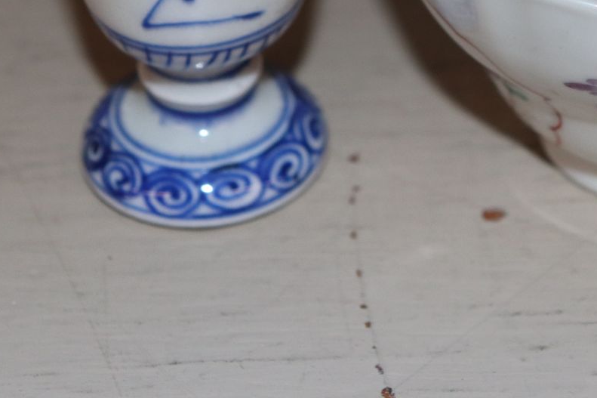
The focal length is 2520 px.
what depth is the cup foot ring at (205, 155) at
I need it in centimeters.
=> Approx. 36.5cm.
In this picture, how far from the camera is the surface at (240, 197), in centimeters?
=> Approx. 36.2cm.
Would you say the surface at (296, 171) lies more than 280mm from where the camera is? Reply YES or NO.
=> YES.
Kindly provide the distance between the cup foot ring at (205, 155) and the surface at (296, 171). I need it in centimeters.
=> Approx. 1.3cm.
